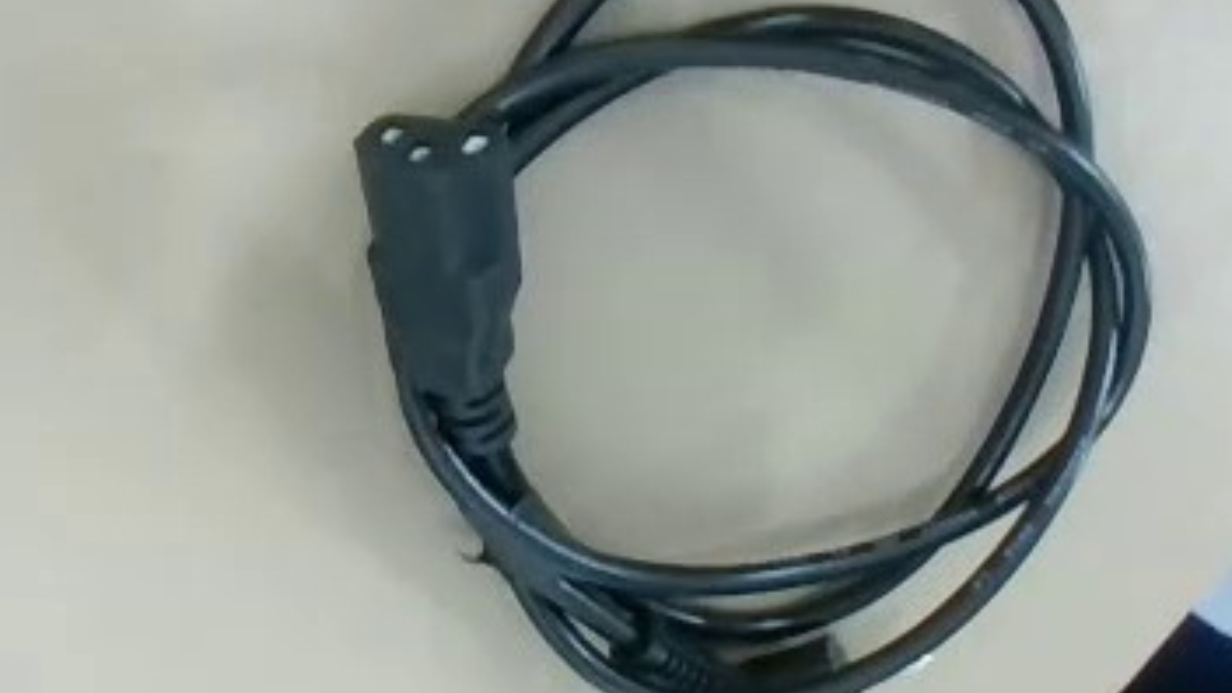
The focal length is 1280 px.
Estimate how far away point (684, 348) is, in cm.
24.7
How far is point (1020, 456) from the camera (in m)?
0.29
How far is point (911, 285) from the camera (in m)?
0.26
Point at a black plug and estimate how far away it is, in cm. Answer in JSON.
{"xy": [435, 176], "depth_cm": 17.7}
